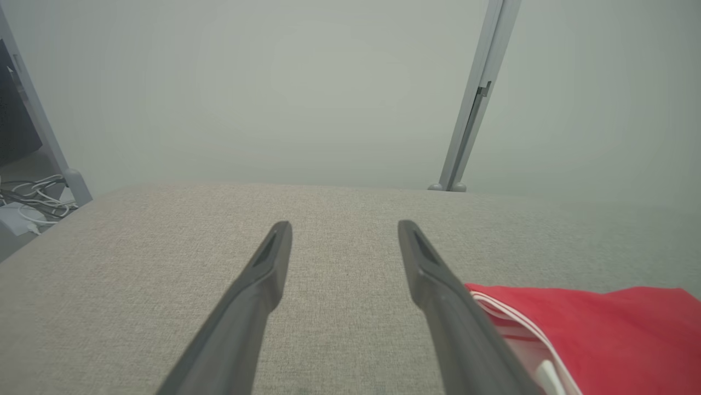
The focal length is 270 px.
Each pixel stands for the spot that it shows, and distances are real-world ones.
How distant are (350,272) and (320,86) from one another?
0.482 meters

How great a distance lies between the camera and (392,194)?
0.400 meters

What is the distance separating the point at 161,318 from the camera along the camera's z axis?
0.647 feet

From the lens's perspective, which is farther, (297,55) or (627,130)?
(627,130)

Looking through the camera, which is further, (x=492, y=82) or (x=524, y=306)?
(x=492, y=82)

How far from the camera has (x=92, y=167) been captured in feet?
2.154

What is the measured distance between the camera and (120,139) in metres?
0.618

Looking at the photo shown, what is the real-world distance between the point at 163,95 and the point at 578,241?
0.796m

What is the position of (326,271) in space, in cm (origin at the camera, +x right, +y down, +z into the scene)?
(-2.3, 5.7, 24.7)

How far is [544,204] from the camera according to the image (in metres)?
0.418

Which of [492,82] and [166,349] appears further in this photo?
[492,82]

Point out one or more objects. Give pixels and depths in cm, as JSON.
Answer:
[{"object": "garment", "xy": [597, 328], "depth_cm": 17.6}]

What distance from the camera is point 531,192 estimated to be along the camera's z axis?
0.776 meters

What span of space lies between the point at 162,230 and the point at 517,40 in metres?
0.751

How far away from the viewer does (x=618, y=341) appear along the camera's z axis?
6.60 inches

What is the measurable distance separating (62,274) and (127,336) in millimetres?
117

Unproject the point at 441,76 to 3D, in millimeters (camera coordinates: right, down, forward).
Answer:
(203, -301, 599)

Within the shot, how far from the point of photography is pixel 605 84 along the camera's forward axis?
0.615 m
